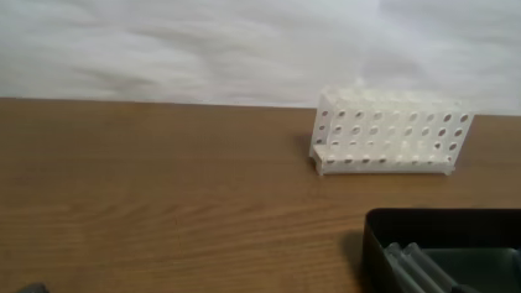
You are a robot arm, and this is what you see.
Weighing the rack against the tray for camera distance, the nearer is the tray.
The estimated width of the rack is 9.9 cm.
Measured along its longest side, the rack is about 19.0 cm.
